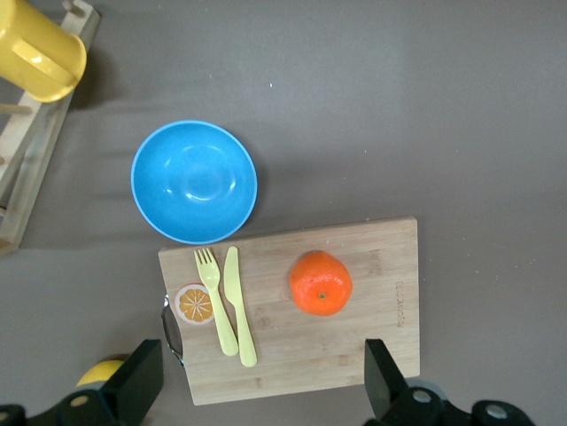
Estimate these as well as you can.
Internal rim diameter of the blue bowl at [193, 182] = 124mm
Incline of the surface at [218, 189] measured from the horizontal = 9°
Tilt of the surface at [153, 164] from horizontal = 49°
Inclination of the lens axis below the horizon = 76°
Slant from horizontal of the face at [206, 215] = 36°
